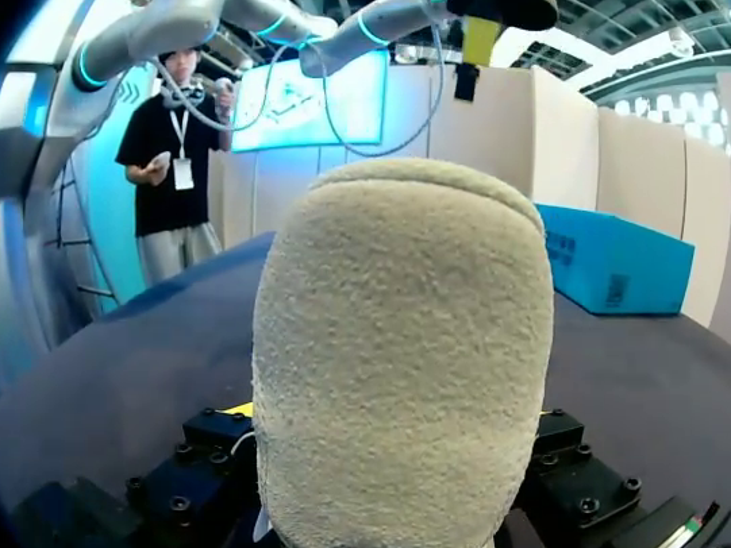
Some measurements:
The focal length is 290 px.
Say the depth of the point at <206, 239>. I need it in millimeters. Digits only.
1088
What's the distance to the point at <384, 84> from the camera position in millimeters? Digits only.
1392
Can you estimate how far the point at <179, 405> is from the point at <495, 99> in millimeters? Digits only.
1962
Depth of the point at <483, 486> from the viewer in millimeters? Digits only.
42
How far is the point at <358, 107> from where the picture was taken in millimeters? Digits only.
1456
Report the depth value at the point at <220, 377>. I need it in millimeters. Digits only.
176
